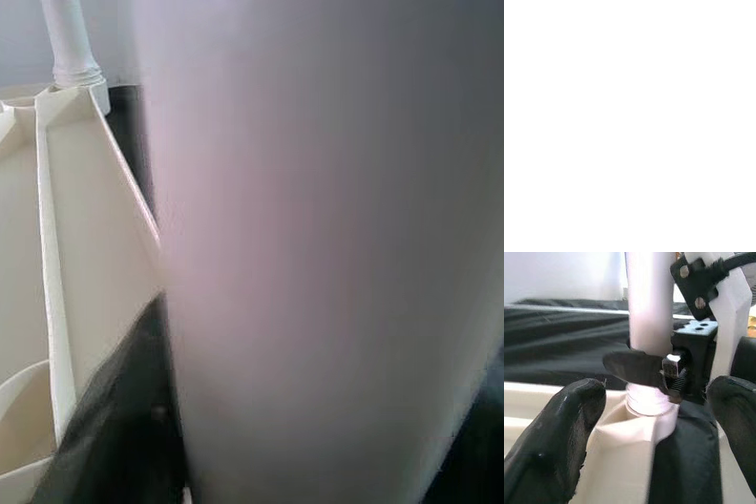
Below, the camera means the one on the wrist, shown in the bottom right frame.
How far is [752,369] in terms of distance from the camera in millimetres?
128

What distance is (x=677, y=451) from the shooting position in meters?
0.237

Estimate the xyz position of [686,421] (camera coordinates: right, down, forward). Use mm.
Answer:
(74, 57, 276)

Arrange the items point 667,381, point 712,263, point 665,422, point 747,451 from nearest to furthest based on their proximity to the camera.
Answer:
point 747,451 < point 712,263 < point 667,381 < point 665,422

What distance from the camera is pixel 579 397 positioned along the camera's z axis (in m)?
0.077

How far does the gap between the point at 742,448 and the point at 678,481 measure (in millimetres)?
156

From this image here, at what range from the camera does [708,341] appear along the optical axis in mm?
134

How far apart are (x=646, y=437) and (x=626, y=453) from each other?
25 millimetres

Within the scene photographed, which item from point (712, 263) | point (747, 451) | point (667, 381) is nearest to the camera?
point (747, 451)

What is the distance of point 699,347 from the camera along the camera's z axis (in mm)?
139

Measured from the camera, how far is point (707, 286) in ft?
0.382

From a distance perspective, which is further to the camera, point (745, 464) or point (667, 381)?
point (667, 381)

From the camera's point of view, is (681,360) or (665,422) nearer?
(681,360)

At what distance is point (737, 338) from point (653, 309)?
0.060 meters

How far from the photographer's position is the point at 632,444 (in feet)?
0.711

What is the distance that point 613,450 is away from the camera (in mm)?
214

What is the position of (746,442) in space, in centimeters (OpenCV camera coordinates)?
(3.9, 2.2, 7.0)

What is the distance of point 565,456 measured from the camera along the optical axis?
6.4 centimetres

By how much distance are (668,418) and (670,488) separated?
0.065m

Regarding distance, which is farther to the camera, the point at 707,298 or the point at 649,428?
the point at 649,428

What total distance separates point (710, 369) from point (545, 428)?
112mm

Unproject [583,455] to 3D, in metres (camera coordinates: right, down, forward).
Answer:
(-0.018, 0.029, 0.082)
